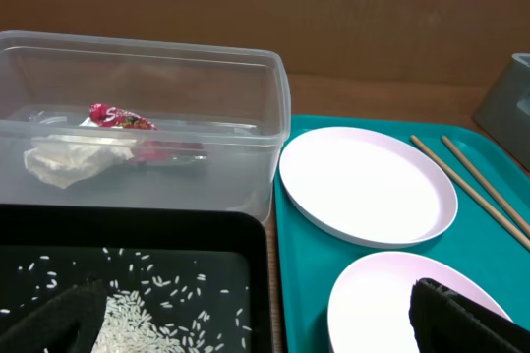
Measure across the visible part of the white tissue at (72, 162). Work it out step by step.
Actual size ≈ 7.7 cm
Opposite edges: (23, 159), (116, 165)
Size in the image = √((116 − 23)² + (165 − 159)²) = 93 px
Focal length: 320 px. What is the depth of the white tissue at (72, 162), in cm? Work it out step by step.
Distance from the camera = focal length × actual size / size in the image = 320 × 7.7 / 93 = 26.5 cm
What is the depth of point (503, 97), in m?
0.46
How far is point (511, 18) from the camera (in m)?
0.54
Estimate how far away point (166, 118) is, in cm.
41.9
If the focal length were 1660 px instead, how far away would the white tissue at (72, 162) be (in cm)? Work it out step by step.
Distance from the camera = focal length × actual size / size in the image = 1660 × 7.7 / 93 = 137.4 cm
